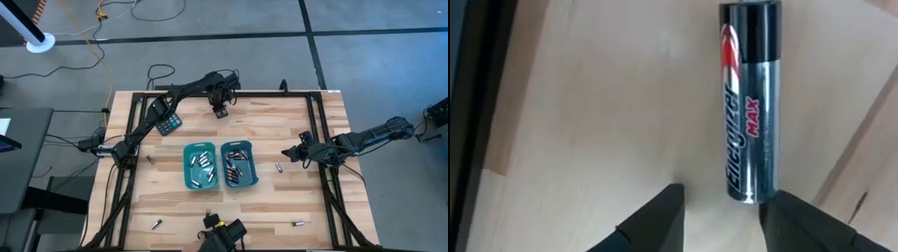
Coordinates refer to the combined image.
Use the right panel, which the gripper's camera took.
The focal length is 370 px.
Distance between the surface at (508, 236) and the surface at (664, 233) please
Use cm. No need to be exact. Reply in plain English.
~6 cm

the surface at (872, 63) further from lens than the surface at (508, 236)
no

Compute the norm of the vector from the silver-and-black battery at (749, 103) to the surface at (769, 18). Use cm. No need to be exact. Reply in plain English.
They're about 2 cm apart.

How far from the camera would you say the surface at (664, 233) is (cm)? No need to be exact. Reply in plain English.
Close to 7 cm.

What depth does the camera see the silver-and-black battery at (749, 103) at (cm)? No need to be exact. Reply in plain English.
It's about 9 cm away.

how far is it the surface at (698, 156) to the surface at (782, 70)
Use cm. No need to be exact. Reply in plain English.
I'd say 3 cm.

